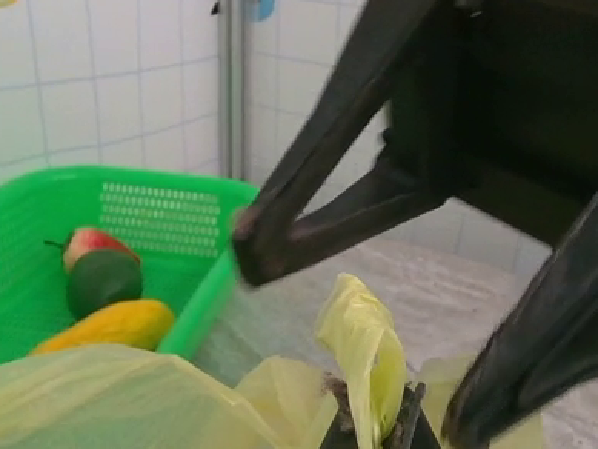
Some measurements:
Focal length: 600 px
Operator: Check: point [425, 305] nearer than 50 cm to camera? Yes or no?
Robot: No.
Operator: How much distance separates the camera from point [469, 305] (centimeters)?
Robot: ~63.3 cm.
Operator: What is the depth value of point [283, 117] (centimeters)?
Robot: ~89.6 cm.
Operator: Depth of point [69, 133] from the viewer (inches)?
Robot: ~27.5 in.
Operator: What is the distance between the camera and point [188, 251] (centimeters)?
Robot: ~68.5 cm.
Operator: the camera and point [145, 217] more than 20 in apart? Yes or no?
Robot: Yes.
